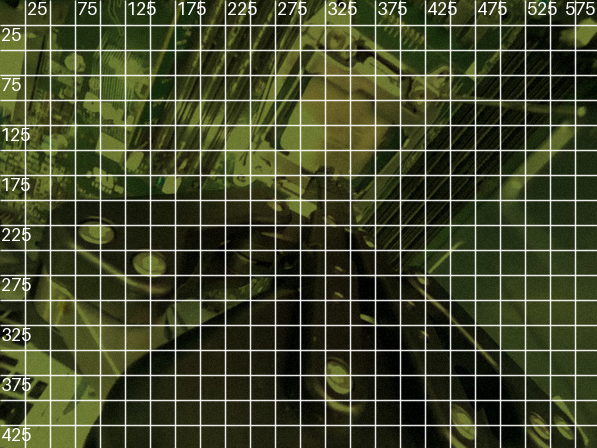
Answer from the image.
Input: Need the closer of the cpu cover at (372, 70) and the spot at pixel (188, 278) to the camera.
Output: spot at pixel (188, 278)
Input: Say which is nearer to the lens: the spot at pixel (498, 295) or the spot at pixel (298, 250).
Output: spot at pixel (298, 250)
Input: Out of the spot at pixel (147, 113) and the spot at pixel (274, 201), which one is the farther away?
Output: spot at pixel (147, 113)
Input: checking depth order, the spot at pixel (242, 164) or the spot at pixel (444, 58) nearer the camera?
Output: spot at pixel (444, 58)
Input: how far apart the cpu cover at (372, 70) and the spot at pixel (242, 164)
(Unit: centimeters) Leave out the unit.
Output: 7.7
